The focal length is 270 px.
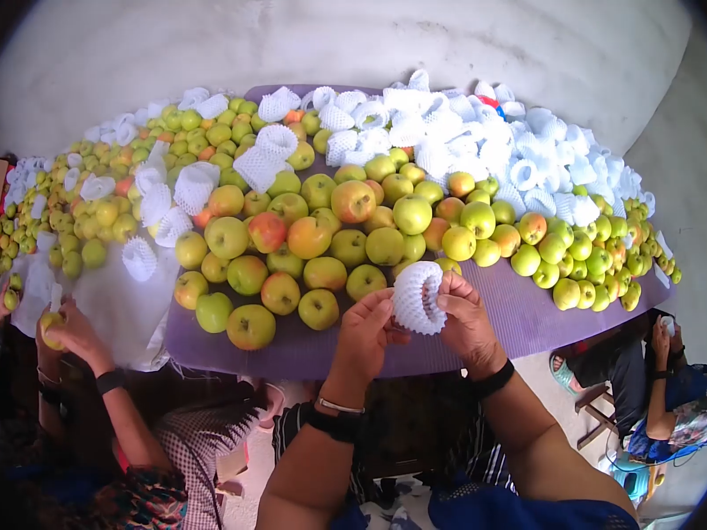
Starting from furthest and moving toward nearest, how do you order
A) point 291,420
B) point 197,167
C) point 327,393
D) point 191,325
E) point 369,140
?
point 369,140, point 197,167, point 191,325, point 291,420, point 327,393

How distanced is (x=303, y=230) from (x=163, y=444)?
16.18 inches

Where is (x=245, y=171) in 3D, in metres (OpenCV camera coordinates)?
(-0.190, -0.165, 0.431)

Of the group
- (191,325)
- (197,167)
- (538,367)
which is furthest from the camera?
(538,367)

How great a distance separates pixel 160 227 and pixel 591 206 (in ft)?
3.018

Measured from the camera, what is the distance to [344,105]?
573 mm

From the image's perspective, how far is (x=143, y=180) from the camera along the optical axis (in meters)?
0.407

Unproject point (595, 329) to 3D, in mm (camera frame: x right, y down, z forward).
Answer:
(611, 167, 464)

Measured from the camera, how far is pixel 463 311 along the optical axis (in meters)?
0.292

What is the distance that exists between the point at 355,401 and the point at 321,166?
0.489 meters

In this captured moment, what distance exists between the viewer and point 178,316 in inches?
15.90

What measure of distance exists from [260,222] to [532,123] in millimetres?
882

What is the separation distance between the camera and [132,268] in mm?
403

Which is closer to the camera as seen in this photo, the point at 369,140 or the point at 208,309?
the point at 208,309

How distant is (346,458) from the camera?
275 mm

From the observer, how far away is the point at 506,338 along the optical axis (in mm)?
436

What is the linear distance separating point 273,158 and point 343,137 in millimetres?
156

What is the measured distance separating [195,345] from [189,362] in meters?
0.033

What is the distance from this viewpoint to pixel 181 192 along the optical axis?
1.340 feet

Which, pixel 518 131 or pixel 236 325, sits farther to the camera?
pixel 518 131

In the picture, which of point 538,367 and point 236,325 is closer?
point 236,325

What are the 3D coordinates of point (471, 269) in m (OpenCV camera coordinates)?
(0.232, 0.009, 0.501)

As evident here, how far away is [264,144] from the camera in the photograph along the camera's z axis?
18.06 inches
